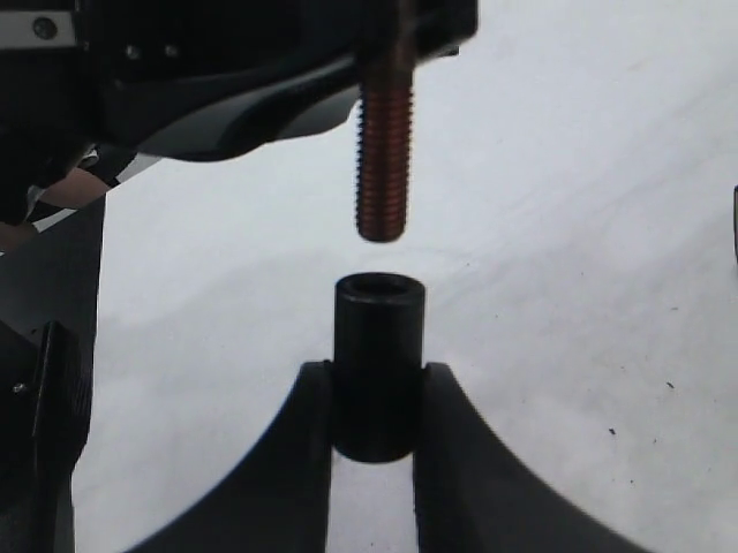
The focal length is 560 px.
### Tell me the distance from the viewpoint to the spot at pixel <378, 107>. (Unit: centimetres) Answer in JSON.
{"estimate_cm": 9.4}

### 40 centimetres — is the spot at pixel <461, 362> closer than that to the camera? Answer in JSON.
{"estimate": true}

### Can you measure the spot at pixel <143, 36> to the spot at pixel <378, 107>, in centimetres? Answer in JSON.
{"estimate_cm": 4.5}

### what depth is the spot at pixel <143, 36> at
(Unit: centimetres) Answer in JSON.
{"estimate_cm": 10.1}

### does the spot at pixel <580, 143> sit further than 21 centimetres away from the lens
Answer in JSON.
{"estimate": true}

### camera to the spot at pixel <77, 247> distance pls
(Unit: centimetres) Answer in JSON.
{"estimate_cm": 58.7}

